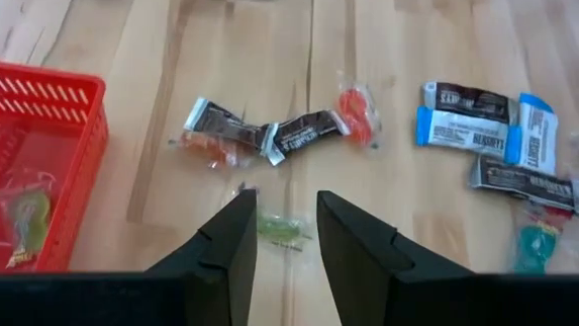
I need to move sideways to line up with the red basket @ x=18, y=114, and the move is 7.6 inches to the left.
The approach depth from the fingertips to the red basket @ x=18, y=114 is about 5.6 inches.
